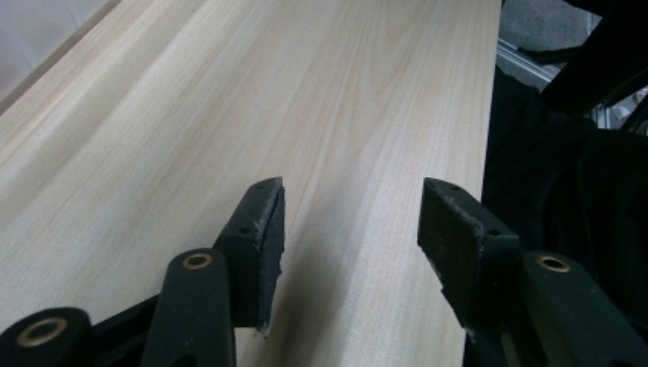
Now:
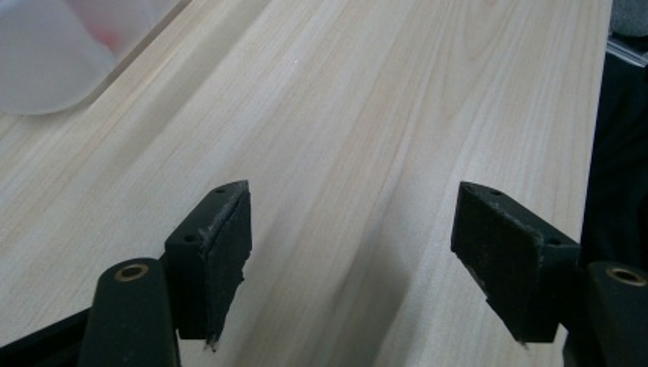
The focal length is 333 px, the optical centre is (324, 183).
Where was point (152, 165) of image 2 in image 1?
[38, 222]
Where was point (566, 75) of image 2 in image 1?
[461, 106]
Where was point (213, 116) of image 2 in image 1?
[111, 163]
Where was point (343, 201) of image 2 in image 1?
hidden
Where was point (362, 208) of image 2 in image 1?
hidden
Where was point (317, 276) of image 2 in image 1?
hidden
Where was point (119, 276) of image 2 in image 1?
on the gripper
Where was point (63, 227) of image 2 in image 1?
out of view
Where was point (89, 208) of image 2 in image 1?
out of view
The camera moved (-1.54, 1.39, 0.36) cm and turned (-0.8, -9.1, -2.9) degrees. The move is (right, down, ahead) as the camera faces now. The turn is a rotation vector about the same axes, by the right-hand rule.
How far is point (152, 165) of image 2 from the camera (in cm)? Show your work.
Same point in image 1: (38, 222)
Lens distortion: small
Without the rotation = (38, 222) rotated by (0.8, 9.1, 2.9) degrees = (118, 202)
Parallax in y = 202 - 165 = 37 px
Pixels from centre = 202 - 183 = 19 px
Depth = (focal length * move down - pixels from centre * move ahead) / parallax = (333 * 1.39 - 19 * 0.36) / 37 = (462.87 - 6.84) / 37 = 456.03 / 37 = 12.3 cm
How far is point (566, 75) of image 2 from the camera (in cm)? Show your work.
Same point in image 1: (461, 106)
Lens distortion: small
Without the rotation = (461, 106) rotated by (0.8, 9.1, 2.9) degrees = (533, 103)
Parallax in x = 533 - 566 = -33 px
Pixels from centre = 533 - 324 = 209 px
Depth = (focal length * move right - pixels from centre * move ahead) / parallax = (333 * (-1.54) - 209 * 0.36) / (-33) = (-512.82 - 75.24) / (-33) = -588.06 / (-33) = 17.8 cm
